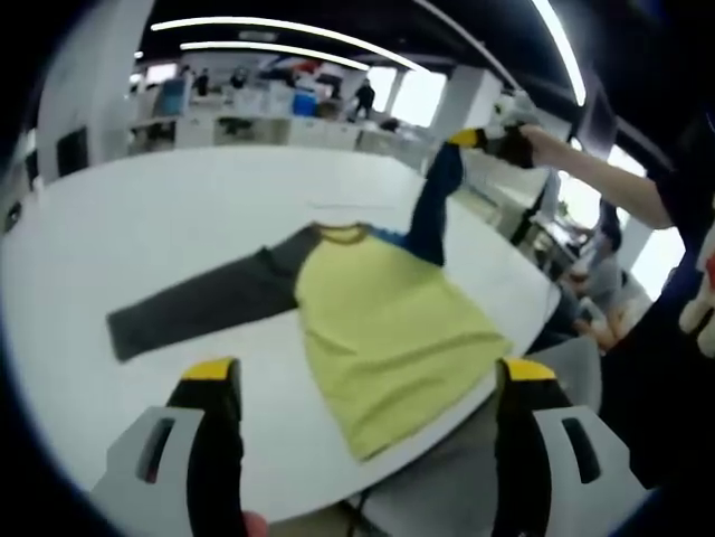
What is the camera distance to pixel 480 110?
3.393 meters

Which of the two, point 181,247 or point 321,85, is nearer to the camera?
point 181,247

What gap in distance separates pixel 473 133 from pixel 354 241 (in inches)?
12.96

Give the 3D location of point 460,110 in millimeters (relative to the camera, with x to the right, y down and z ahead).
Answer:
(1740, -2803, 3476)

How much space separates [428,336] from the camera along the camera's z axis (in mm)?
369

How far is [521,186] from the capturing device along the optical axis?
3.803 metres

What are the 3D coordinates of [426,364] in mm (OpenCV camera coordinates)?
(89, 152, 325)

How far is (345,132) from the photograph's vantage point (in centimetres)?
232.7

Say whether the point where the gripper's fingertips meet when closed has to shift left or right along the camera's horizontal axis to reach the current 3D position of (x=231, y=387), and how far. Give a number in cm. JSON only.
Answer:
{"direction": "left", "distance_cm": 4.9}

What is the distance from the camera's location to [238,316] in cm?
29.5

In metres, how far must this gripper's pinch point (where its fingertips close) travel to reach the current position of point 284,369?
0.189

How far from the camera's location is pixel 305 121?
6.655 ft

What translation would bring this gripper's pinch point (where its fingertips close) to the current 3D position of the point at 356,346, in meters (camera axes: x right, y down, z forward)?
(-0.011, 0.066, 0.193)

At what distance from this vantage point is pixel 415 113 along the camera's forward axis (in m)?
4.609

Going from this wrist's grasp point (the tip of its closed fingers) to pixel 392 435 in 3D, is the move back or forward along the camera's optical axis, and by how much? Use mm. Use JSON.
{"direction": "forward", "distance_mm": 104}

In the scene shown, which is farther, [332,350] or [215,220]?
[215,220]

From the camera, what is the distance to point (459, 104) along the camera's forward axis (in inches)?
136.07

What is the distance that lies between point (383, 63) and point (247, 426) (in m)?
6.894

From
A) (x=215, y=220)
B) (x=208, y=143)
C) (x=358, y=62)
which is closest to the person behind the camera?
(x=215, y=220)

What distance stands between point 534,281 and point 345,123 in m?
2.400

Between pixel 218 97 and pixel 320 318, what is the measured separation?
577.8 cm

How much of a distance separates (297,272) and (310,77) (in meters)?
6.216

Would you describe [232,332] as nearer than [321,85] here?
Yes

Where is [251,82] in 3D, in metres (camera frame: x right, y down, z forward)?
(-2.752, -4.325, 3.979)

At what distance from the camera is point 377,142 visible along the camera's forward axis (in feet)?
8.832

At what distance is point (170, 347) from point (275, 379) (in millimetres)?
152

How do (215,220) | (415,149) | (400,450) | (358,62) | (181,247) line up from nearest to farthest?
(400,450)
(181,247)
(215,220)
(415,149)
(358,62)
